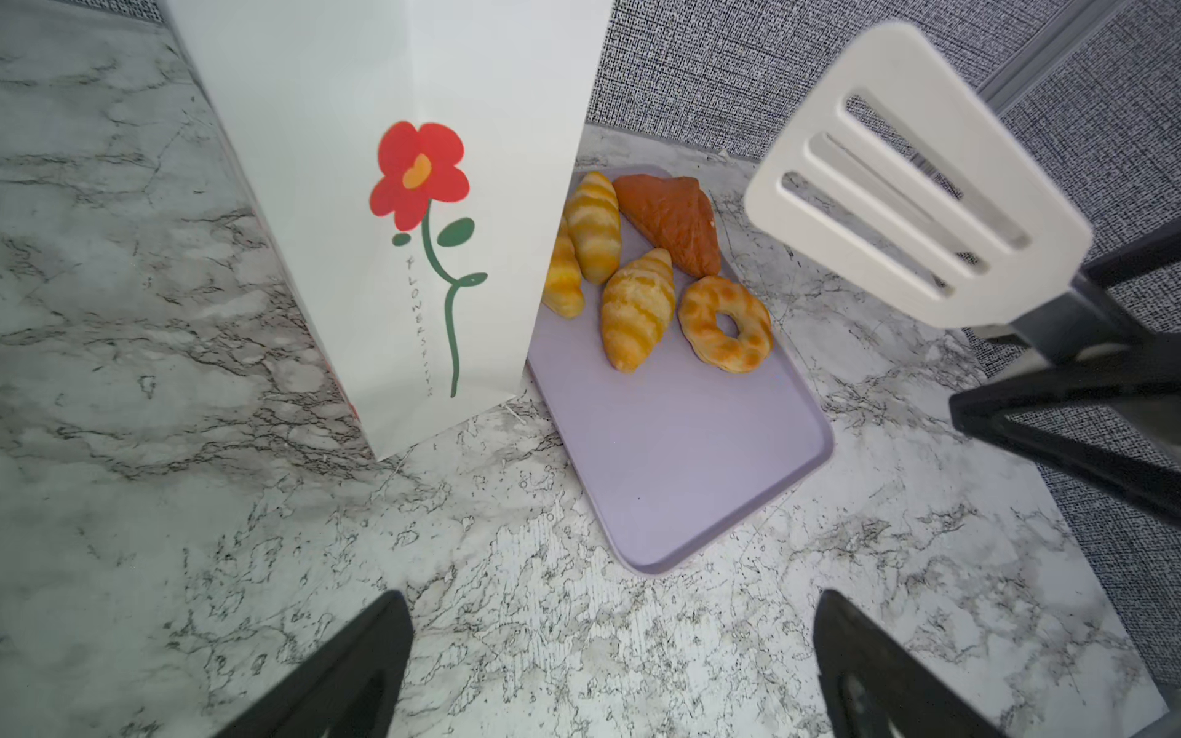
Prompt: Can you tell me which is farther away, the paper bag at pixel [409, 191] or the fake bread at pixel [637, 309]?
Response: fake bread

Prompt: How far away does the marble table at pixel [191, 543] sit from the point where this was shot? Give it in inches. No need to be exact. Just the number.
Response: 9

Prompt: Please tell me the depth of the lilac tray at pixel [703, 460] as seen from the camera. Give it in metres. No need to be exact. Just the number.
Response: 0.37

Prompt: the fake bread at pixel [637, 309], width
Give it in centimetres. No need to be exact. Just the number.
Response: 7

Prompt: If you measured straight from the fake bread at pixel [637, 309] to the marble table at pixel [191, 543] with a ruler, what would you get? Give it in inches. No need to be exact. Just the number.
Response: 13

